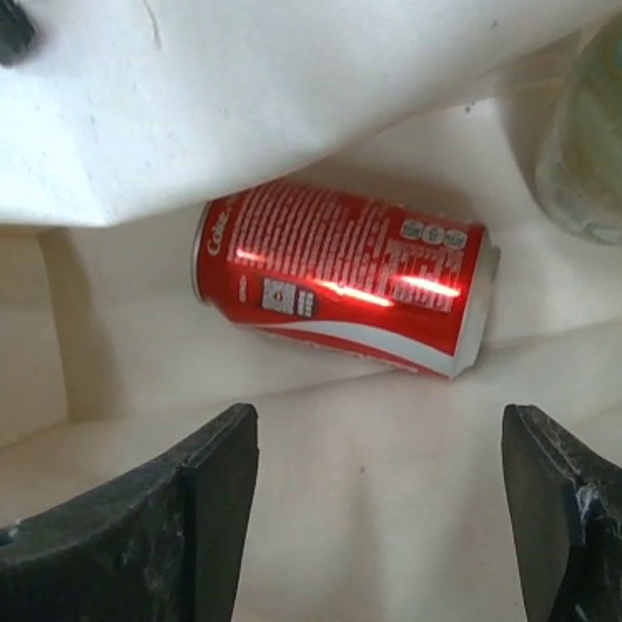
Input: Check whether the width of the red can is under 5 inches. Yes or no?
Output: Yes
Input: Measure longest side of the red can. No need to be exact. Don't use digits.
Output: Five inches
